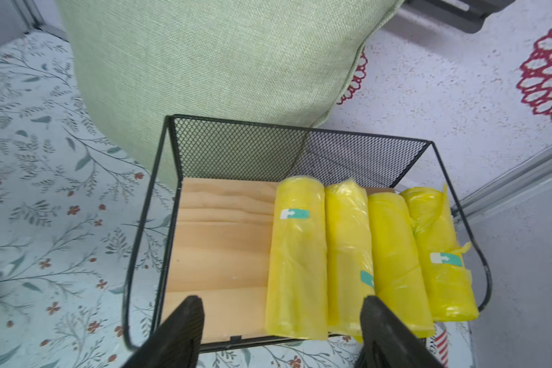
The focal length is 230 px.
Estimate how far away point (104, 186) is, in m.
0.412
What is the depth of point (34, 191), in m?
0.379
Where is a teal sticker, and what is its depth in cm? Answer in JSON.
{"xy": [439, 257], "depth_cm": 23.2}
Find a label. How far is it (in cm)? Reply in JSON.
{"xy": [289, 213], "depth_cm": 22.6}
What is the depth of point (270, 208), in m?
0.273
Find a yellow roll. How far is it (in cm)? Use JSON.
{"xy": [296, 299], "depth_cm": 18.4}
